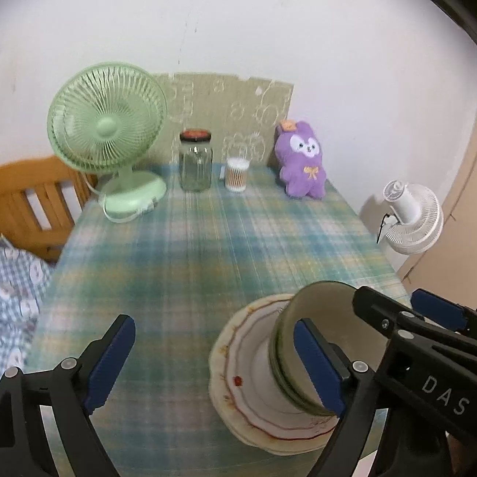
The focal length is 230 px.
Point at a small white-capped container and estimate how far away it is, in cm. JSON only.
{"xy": [236, 171], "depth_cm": 50.2}
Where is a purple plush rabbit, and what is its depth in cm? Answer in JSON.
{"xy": [299, 153], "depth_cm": 49.9}
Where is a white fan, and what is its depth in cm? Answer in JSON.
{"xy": [405, 229], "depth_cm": 59.2}
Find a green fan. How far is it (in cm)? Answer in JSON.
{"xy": [107, 115], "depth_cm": 27.8}
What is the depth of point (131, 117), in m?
0.30
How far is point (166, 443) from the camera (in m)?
0.19
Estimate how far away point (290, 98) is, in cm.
47.8
